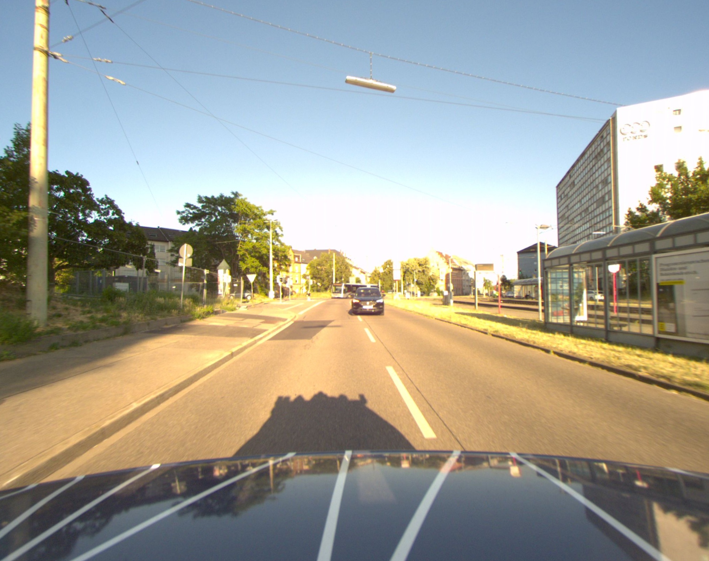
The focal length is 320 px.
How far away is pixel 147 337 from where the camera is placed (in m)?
9.42

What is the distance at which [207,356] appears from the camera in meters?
7.48

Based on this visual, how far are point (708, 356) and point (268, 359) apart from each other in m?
9.06

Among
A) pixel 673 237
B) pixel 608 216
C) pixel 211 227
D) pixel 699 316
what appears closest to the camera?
pixel 699 316

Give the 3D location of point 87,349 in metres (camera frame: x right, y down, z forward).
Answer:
(-6.53, 1.69, 7.64)

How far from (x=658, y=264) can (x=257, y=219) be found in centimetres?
5518

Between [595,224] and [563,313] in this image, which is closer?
[563,313]

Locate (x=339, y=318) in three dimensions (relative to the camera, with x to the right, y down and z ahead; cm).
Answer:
(-90, 213, 1783)

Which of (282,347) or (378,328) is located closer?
(282,347)

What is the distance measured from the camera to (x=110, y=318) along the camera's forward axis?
979 cm

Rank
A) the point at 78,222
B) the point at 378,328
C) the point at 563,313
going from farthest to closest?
the point at 78,222 > the point at 378,328 > the point at 563,313

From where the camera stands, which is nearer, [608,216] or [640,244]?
[640,244]

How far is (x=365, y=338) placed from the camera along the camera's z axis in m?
10.3

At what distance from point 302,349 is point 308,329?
4.44m

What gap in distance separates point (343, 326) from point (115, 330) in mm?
7858

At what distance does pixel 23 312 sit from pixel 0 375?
12.4 feet

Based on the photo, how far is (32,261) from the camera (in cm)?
738

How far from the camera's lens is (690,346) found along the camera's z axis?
6563mm

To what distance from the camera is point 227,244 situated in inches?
2172

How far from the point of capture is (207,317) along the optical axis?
1421 cm

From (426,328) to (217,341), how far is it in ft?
24.8

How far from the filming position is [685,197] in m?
34.4

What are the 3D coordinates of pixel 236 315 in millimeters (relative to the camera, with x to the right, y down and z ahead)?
(-6127, 1812, 16295)
